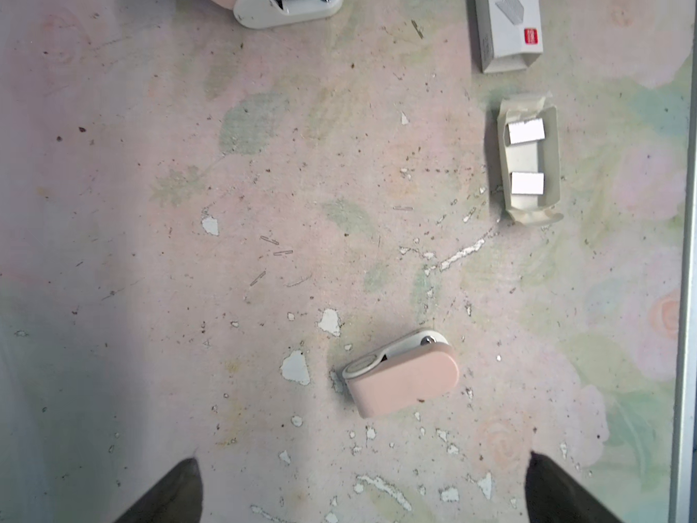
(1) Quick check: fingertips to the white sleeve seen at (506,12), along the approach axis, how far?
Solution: 0.185 m
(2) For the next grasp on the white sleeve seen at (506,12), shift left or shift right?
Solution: right
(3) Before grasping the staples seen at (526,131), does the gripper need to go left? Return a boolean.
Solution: false
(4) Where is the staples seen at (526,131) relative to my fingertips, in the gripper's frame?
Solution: right 0.106 m, up 0.062 m and forward 0.168 m
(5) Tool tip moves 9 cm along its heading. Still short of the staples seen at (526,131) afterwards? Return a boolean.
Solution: true
